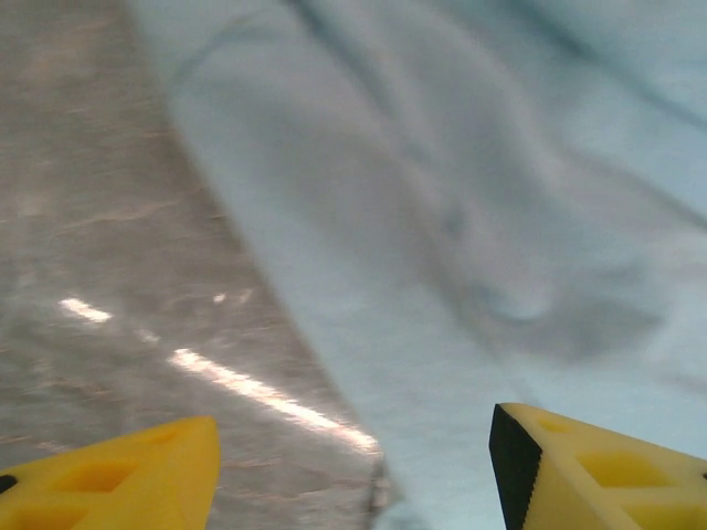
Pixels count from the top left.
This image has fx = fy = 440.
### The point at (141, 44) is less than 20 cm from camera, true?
yes

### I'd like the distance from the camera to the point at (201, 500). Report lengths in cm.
approx. 8 cm

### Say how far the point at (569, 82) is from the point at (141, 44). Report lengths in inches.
approx. 5 in

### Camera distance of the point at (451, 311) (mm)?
approx. 158 mm

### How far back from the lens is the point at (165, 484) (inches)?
approx. 3 in

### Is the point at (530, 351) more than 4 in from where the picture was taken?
yes

